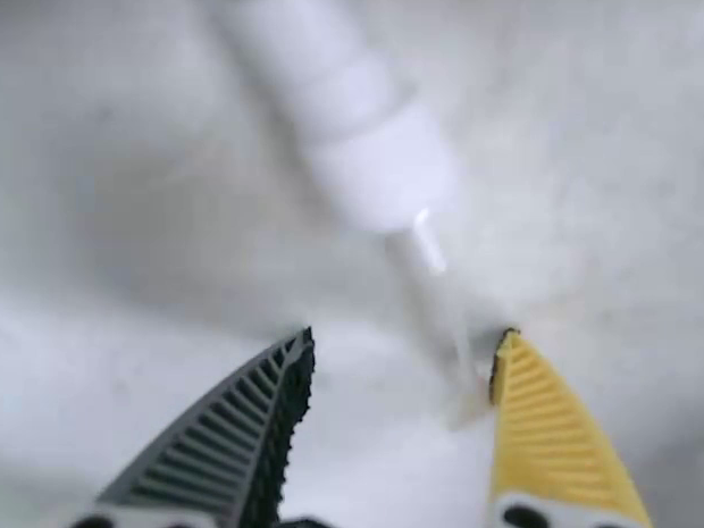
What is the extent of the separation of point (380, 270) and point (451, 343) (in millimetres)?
32

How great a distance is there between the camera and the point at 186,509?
7.8 centimetres

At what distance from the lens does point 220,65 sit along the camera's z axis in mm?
107

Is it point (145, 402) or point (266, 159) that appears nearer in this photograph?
point (266, 159)

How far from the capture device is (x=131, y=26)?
10.3 cm

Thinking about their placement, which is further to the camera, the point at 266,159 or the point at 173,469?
the point at 266,159

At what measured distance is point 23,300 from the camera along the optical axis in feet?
0.47

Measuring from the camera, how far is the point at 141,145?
0.385 feet

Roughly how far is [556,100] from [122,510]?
0.357ft

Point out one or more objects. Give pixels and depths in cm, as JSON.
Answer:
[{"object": "bench", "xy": [123, 221], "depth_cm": 12.9}]

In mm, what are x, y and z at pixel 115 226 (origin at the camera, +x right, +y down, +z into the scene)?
(-60, -9, 130)

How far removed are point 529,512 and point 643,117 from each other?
0.272 feet

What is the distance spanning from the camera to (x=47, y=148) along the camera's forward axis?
119mm

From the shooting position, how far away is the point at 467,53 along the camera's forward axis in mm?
104

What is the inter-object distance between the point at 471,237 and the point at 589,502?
6.5 centimetres

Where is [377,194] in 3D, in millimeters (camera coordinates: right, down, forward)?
(6, -16, 119)

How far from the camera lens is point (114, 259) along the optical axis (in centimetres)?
13.5

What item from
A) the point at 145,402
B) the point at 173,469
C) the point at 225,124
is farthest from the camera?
the point at 145,402
